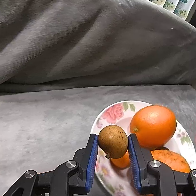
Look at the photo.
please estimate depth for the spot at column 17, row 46 0.173 m.
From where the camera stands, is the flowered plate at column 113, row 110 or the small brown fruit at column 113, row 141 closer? The small brown fruit.
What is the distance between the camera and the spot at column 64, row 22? 0.175 m.
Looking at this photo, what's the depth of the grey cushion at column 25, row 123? 0.189 m.
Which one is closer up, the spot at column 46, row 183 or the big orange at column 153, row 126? The spot at column 46, row 183.
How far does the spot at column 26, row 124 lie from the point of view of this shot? 0.188 m.
